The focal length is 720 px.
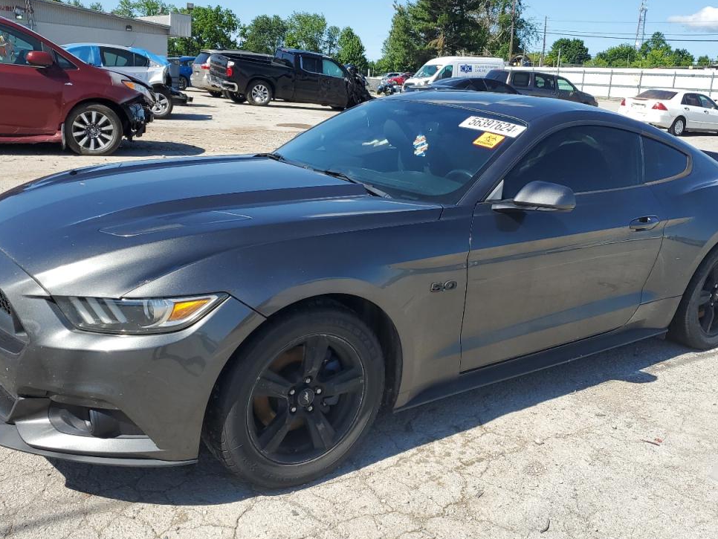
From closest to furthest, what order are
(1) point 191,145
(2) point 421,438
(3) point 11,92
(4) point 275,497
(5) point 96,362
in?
(5) point 96,362 < (4) point 275,497 < (2) point 421,438 < (3) point 11,92 < (1) point 191,145

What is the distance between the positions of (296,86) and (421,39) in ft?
190

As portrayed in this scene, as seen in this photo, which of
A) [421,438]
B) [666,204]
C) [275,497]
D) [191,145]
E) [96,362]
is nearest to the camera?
[96,362]

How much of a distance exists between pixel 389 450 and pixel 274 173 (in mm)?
1436

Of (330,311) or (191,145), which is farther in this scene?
(191,145)

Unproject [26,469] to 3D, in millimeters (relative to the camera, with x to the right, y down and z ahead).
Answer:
(-1320, 796, 2943)

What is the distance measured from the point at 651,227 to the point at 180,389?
2.75m

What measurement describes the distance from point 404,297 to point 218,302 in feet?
2.65

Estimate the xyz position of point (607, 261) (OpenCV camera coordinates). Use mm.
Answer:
(1314, -43, 3756)

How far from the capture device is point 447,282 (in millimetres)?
3091

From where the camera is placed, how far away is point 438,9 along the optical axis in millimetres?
74652

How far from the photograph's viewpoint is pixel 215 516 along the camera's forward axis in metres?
2.71

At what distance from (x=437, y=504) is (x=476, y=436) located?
2.03 ft

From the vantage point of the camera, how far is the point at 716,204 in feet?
14.3

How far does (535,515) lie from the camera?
2.83m

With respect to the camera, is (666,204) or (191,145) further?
(191,145)

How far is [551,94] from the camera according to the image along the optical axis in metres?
21.9

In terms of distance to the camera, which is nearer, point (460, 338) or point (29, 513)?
point (29, 513)

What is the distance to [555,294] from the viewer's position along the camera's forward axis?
11.7 ft

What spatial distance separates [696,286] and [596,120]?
1303 mm

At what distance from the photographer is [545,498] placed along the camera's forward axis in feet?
9.67

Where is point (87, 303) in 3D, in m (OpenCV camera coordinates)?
(-0.90, 0.11, 2.44)

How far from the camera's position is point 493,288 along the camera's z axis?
327cm
